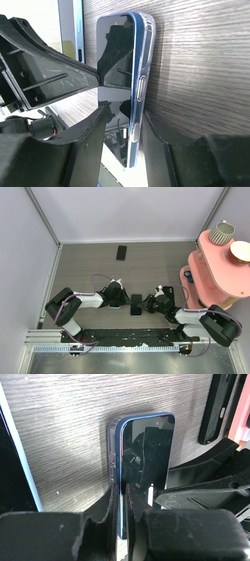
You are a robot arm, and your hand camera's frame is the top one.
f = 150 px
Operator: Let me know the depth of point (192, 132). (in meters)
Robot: 0.113 m
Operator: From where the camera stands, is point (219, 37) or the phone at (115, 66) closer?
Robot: point (219, 37)
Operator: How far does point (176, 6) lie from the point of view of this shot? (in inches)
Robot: 4.1 in
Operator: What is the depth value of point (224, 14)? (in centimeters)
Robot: 8.4 cm
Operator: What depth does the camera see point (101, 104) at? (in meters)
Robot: 0.175 m
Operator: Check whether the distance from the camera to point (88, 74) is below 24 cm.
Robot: yes
